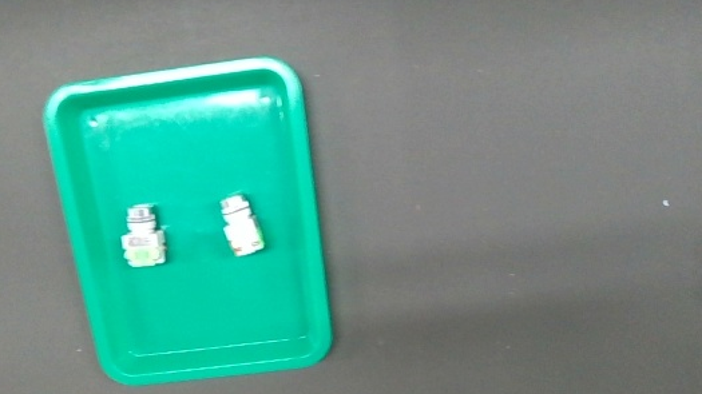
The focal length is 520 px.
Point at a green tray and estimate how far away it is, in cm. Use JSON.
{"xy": [189, 136], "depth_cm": 55.2}
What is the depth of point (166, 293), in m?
0.593
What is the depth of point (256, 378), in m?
0.618
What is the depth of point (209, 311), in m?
0.597
